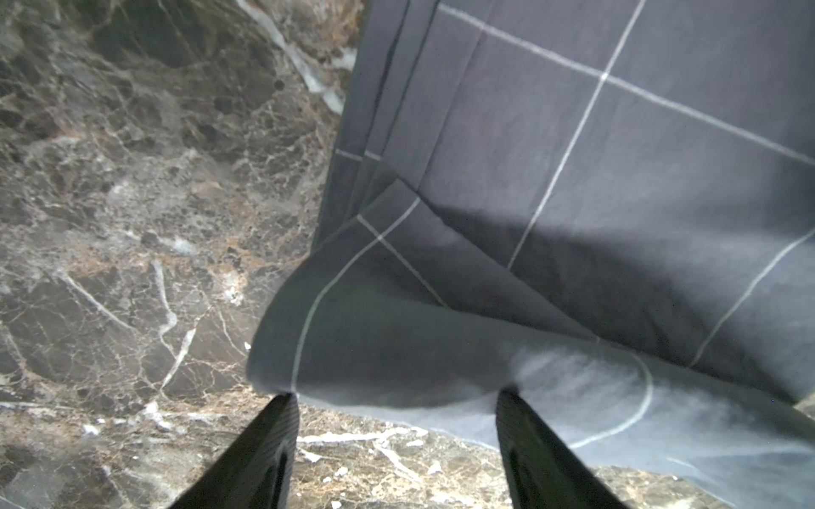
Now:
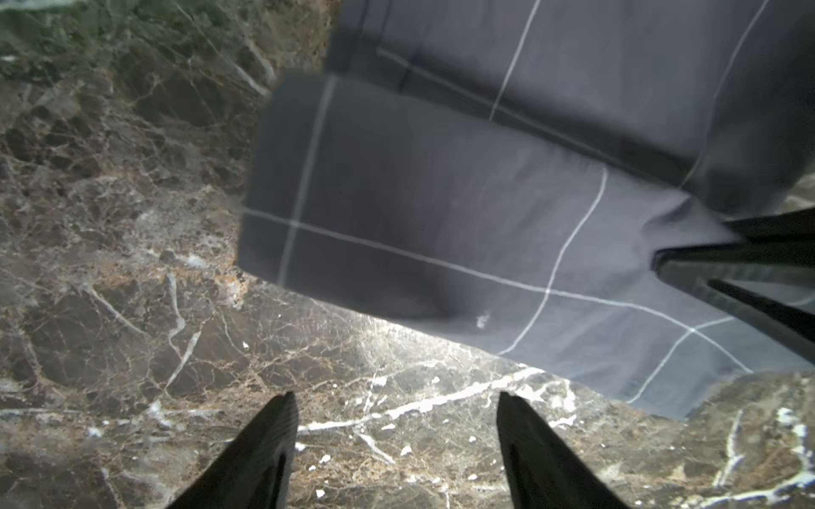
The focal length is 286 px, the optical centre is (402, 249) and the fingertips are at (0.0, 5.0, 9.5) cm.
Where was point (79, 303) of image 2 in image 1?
[56, 292]
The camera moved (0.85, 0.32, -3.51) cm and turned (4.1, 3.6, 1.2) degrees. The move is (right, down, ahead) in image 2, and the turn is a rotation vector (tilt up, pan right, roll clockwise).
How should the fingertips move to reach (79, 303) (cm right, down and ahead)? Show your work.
Same point in image 1: (56, 292)
Lens distortion: small
With the camera's turn undone = (56, 292) rotated by (-4.1, -3.6, -1.2) degrees = (3, 326)
Shift in x = 3 - 79 = -76 px
Pixels from centre = 3 - 402 = -399 px
Depth = (focal length * move right - pixels from centre * move ahead) / shift = (286 * 0.85 - (-399) * (-3.51)) / (-76) = (243.1 - 1400.49) / (-76) = -1157.39 / (-76) = 15.2 cm
Right of the camera = (x - centre x) * depth / focal length = (79 - 402) * 15.2 / 286 = -17.2 cm
Down from the camera = (y - centre y) * depth / focal length = (303 - 249) * 15.2 / 286 = 2.9 cm
Offset = (right, down, depth) - fingertips = (-17.2, 2.9, 15.2) - (0.0, 5.0, 9.5) = (-17.2, -2.1, 5.7) cm
Between the fingers? no
